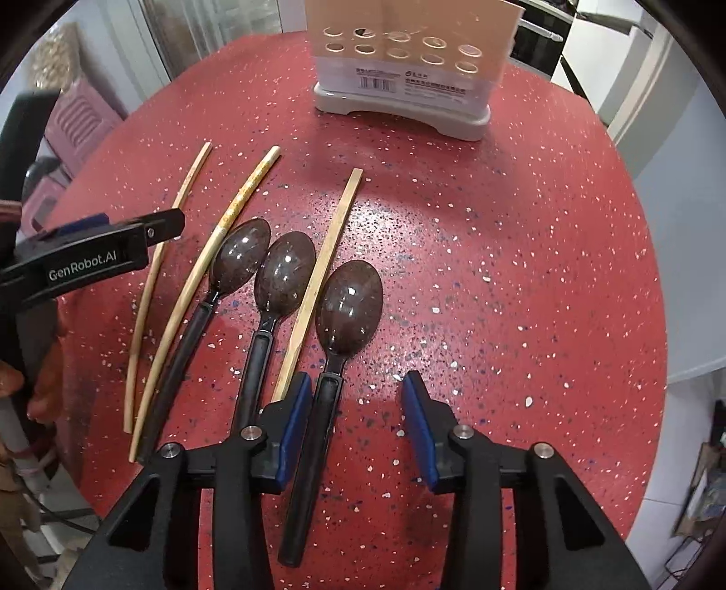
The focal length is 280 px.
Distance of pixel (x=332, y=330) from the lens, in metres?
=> Roughly 0.128 metres
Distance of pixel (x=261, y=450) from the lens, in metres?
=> Roughly 0.071 metres
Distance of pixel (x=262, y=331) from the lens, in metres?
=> Roughly 0.131 metres
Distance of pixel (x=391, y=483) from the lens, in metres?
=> Roughly 0.110 metres
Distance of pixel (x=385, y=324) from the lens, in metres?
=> Roughly 0.136 metres
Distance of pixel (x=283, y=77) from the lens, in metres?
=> Roughly 0.239 metres
